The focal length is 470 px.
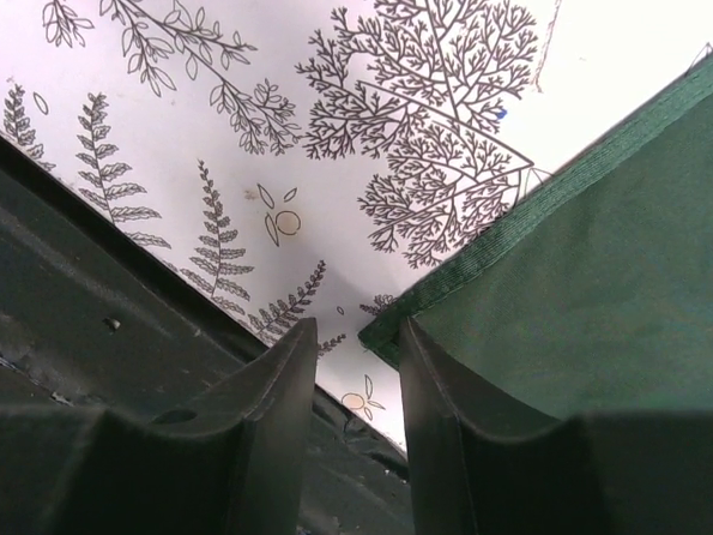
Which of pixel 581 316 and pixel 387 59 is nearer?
pixel 387 59

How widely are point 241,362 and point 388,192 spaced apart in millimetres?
80

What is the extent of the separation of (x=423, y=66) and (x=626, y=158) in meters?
0.059

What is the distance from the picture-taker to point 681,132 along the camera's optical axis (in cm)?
11.7

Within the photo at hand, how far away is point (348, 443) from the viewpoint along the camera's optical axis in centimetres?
18.3

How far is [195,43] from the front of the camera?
0.362ft

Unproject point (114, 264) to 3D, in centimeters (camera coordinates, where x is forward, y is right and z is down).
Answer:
(14.3, -7.4, -0.1)

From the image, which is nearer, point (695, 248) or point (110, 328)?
point (695, 248)

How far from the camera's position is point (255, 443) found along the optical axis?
6.5 centimetres

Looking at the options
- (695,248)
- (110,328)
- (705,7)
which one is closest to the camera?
(705,7)

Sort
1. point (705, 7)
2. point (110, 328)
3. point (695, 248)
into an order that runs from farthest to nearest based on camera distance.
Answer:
1. point (110, 328)
2. point (695, 248)
3. point (705, 7)

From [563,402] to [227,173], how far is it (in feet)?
0.453

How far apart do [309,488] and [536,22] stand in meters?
0.187

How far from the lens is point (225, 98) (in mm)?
116

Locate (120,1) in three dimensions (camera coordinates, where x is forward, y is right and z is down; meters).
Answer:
(0.106, -0.053, -0.060)

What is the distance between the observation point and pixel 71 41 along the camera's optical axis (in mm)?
110

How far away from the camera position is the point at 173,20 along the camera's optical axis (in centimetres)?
10.8

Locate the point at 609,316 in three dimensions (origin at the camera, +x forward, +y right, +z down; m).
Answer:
(0.147, 0.080, 0.015)

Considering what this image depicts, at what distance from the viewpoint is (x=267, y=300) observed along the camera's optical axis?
148 millimetres

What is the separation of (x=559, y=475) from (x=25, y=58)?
0.456 feet

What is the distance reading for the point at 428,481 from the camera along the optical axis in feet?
0.271

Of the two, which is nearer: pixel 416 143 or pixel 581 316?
pixel 416 143

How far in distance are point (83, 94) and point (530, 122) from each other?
0.112 meters
